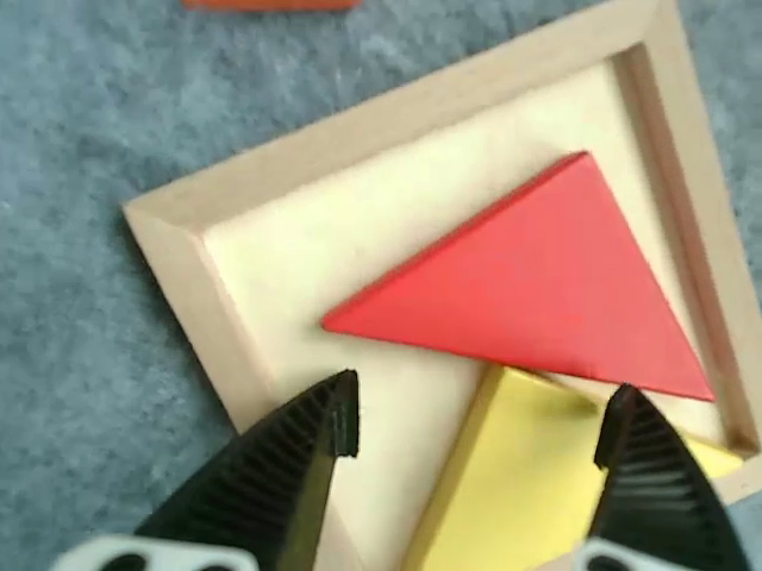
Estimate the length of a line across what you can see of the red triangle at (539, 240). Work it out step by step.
Real size ≈ 4.5 cm
Endpoints: (516, 366), (553, 166)
Size in pixels = sqrt((553 - 516)^2 + (366 - 166)^2) = 203 px
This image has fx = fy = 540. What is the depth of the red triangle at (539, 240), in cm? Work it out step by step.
Depth = focal length * real size / size in pixels = 540 * 4.5 / 203 = 12.0 cm
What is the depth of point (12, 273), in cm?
10.8
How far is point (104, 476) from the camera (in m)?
0.116
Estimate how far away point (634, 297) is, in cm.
12.1
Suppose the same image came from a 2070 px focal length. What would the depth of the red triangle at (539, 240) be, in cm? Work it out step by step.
Depth = focal length * real size / size in pixels = 2070 * 4.5 / 203 = 45.9 cm
